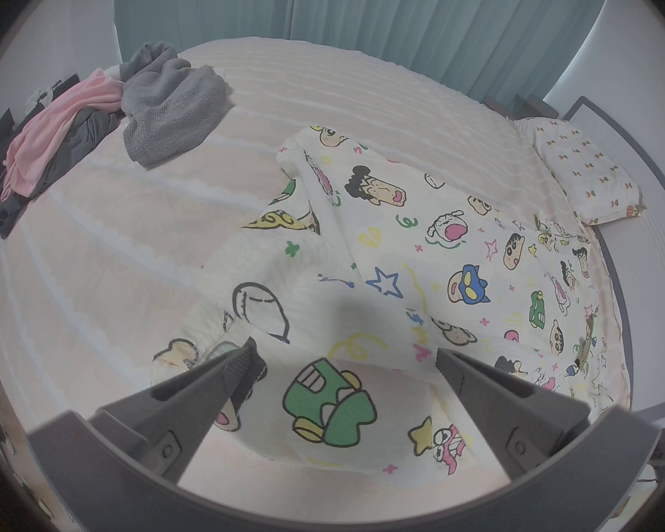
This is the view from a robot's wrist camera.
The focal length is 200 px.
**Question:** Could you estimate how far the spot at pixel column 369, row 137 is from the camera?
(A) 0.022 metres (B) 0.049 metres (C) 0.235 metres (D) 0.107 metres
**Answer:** C

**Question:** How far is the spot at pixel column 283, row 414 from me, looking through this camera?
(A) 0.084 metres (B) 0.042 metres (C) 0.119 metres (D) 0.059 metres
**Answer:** A

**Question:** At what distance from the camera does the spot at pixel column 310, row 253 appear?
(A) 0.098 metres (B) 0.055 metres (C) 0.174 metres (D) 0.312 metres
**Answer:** A

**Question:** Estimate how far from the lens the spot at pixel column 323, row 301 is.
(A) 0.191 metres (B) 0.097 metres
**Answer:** B

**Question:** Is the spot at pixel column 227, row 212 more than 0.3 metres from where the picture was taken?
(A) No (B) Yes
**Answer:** A

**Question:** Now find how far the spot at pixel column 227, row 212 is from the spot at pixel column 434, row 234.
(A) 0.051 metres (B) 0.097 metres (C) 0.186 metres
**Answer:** C

